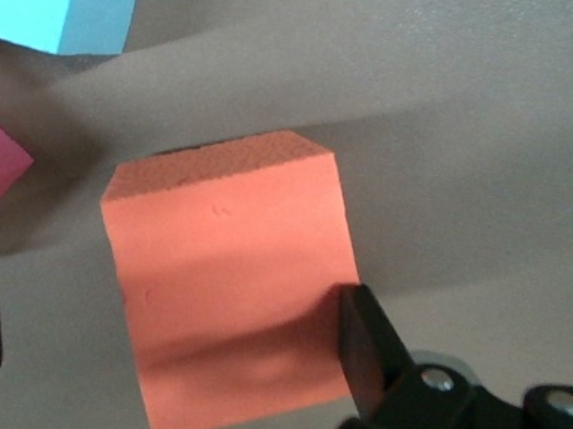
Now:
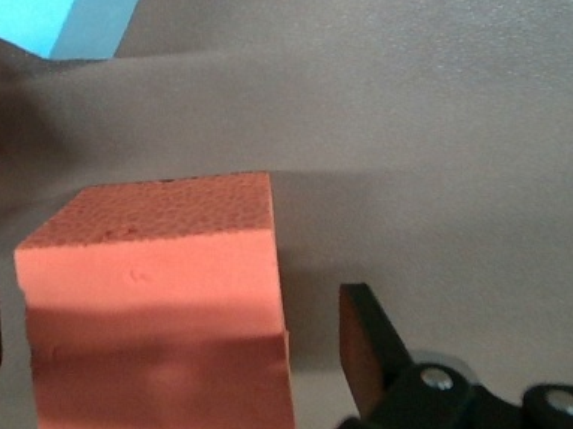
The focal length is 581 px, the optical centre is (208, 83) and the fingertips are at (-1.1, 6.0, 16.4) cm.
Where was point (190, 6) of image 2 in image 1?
out of view
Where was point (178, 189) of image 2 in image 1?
[214, 150]
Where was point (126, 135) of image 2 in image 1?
[144, 119]
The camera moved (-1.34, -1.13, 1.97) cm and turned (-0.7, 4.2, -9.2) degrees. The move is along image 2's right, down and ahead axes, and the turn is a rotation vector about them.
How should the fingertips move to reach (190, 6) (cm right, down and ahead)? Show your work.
Match in image 1: out of view, so can't triangulate
Depth ≈ 18.5 cm
Right of the camera = (x − centre x) × depth / focal length = (190 − 208) × 18.5 / 581 = -0.6 cm
Down from the camera = (y − centre y) × depth / focal length = (6 − 83) × 18.5 / 581 = -2.5 cm
From the fingertips = (right, down, depth) − fingertips = (-0.6, -2.5, 18.5) − (-1.1, 6.0, 16.4) = (0.5, -8.5, 2.1) cm
If I closed now, would that point be between the fingertips? no
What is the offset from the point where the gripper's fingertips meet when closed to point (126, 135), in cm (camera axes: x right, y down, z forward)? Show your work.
Match in image 1: (144, 119)
Lens distortion: small
With the camera's turn undone = (144, 119) rotated by (0.7, -4.2, 9.2) degrees = (96, 98)
Disparity in y = 98 − 135 = -37 px
Pixels from centre = 98 − 83 = 15 px
Depth = (focal length × move down − pixels from centre × move ahead) / disparity = (581 × (-1.13) − 15 × 1.97) / (-37) = (-656.53 − 29.55) / (-37) = -686.08 / (-37) = 18.5 cm
Right of the camera = (x − centre x) × depth / focal length = (126 − 208) × 18.5 / 581 = -2.6 cm
Down from the camera = (y − centre y) × depth / focal length = (135 − 83) × 18.5 / 581 = 1.7 cm
From the fingertips = (right, down, depth) − fingertips = (-2.6, 1.7, 18.5) − (-1.1, 6.0, 16.4) = (-1.5, -4.3, 2.1) cm
If I closed now, would that point be between the fingertips? no
